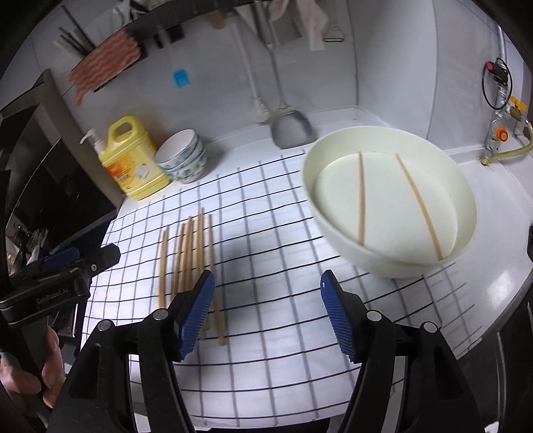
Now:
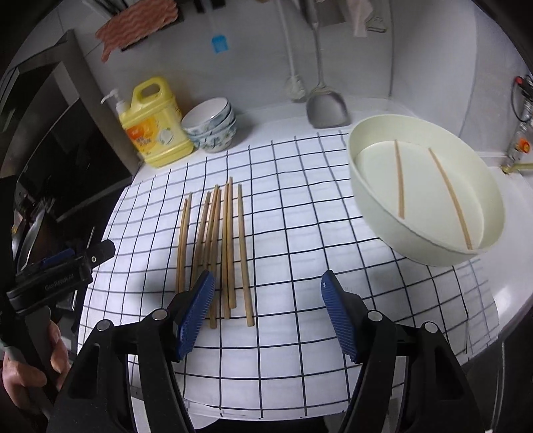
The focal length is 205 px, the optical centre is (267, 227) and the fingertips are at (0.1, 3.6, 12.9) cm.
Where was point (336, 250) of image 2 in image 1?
[298, 272]
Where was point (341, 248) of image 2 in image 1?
[303, 269]
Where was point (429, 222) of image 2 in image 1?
[393, 237]
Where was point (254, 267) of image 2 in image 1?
[224, 292]
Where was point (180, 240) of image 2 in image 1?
[161, 270]
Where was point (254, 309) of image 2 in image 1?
[225, 330]
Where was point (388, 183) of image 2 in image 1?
[348, 201]
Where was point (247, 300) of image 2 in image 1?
[218, 323]
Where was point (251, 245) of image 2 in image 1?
[221, 272]
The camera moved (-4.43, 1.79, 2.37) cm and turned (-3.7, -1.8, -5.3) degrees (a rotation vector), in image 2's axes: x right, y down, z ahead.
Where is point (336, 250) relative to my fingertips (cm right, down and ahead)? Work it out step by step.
Same point in image 1: (298, 272)
Lens distortion: too large to triangulate
Estimated depth ≈ 25.8 cm
Right of the camera ≈ 9.1 cm
Down from the camera ≈ 3.1 cm
Offset = (right, down, depth) − fingertips = (9.1, 3.1, 25.8) − (0.1, 3.6, 12.9) = (9.0, -0.5, 12.9) cm
Would the fingertips close on that exact spot? no
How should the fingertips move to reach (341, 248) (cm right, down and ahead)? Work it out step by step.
Same point in image 1: (303, 269)
Lens distortion: too large to triangulate
Estimated depth ≈ 25.9 cm
Right of the camera ≈ 9.9 cm
Down from the camera ≈ 2.8 cm
Offset = (right, down, depth) − fingertips = (9.9, 2.8, 25.9) − (0.1, 3.6, 12.9) = (9.8, -0.8, 13.0) cm
Would the fingertips close on that exact spot? no
